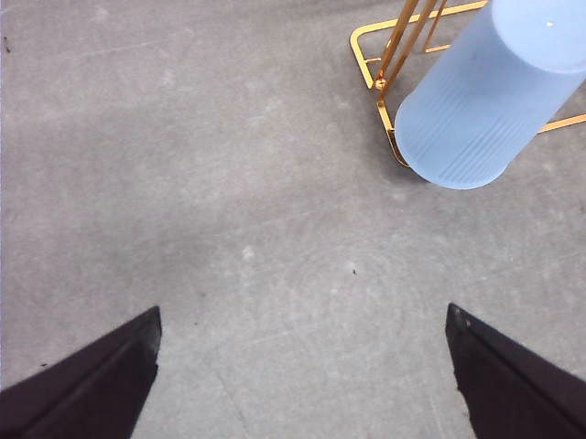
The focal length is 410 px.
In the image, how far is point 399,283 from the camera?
1.023 ft

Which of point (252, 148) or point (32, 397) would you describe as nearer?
point (32, 397)

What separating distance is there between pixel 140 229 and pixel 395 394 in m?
0.217

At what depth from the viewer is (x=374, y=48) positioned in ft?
1.189

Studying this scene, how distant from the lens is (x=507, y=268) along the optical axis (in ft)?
1.055

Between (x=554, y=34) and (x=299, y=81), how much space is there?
20.3 cm

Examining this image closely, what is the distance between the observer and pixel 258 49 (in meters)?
0.353

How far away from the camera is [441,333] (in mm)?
305

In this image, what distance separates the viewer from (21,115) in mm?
321

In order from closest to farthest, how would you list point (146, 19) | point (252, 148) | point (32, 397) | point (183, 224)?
point (32, 397), point (183, 224), point (252, 148), point (146, 19)

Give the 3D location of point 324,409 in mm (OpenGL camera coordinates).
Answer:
(13, -130, -286)

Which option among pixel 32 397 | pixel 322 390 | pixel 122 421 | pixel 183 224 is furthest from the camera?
pixel 183 224

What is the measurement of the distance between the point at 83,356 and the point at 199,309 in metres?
0.205

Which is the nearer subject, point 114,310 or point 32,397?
point 32,397

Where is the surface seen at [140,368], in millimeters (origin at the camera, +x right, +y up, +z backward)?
(-43, -39, -108)

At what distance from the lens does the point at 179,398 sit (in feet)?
0.919

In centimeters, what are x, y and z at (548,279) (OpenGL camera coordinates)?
(18.8, -4.7, -32.2)

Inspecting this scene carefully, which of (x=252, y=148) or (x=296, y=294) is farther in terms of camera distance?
(x=252, y=148)

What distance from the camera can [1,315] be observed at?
0.932 ft

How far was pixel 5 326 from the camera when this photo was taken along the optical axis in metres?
0.282

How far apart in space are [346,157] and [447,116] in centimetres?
10.5

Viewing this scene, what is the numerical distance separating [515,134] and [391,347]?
0.164 metres

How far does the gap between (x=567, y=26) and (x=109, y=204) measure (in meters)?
0.299
